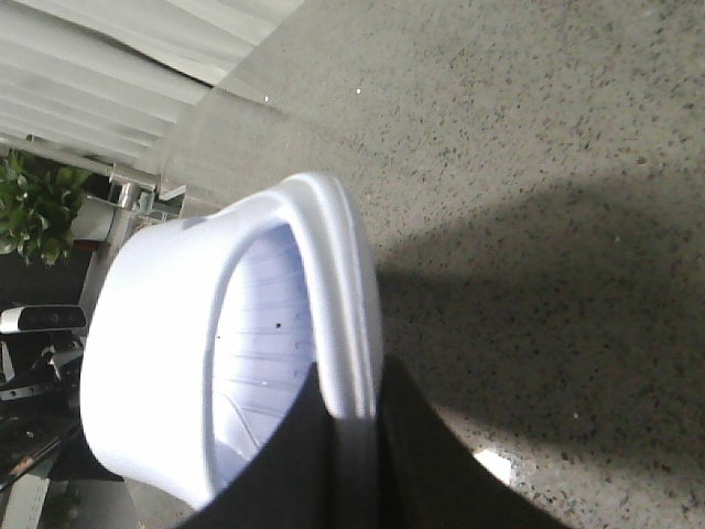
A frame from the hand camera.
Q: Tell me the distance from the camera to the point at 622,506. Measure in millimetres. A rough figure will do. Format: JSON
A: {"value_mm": 185}
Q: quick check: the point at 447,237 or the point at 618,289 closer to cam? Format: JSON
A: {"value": "point at 618,289"}
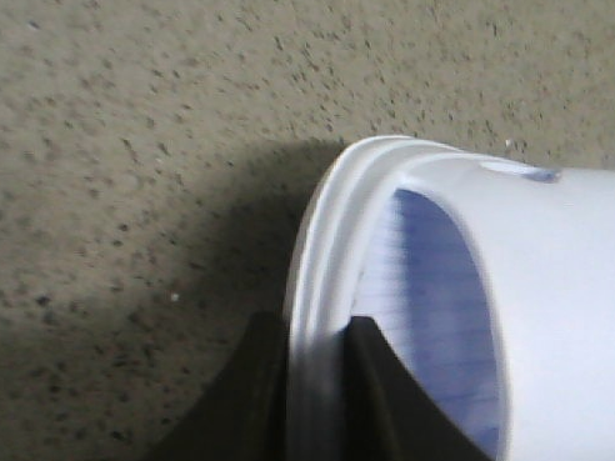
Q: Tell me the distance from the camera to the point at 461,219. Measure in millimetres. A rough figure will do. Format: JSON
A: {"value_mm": 142}
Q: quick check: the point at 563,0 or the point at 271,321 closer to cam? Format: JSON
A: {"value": "point at 271,321"}
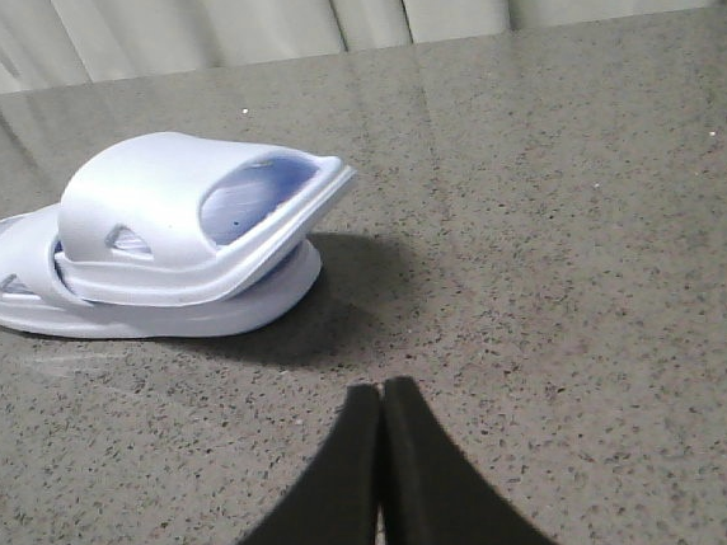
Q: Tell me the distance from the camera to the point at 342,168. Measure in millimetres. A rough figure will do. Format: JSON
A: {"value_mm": 280}
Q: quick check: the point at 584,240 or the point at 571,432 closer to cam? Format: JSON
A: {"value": "point at 571,432"}
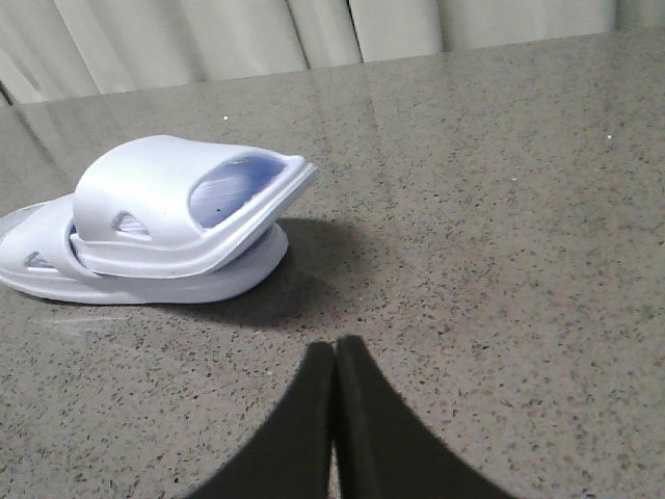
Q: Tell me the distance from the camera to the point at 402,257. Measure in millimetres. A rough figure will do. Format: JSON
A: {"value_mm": 309}
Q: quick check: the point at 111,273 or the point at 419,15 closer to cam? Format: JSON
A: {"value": "point at 111,273"}
